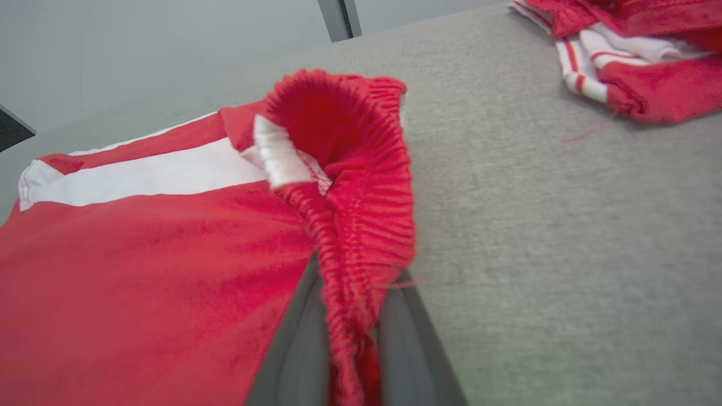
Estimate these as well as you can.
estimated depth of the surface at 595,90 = 13 cm
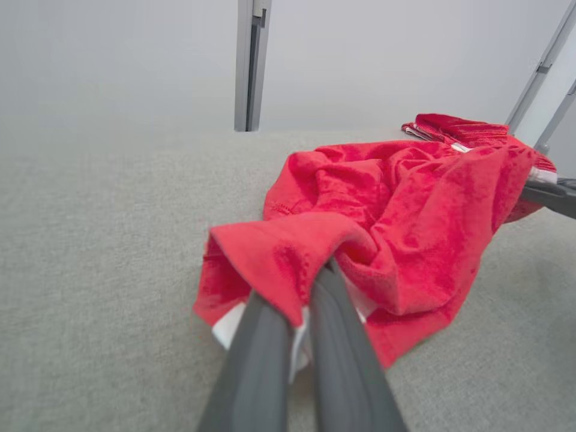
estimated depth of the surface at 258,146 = 37 cm
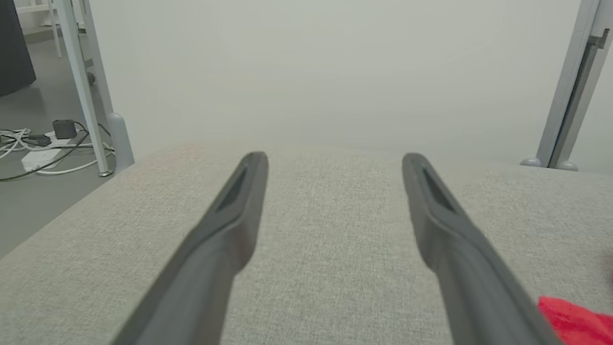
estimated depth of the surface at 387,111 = 73 cm
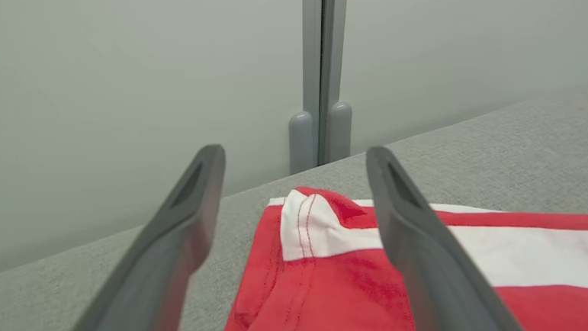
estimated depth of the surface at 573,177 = 27 cm
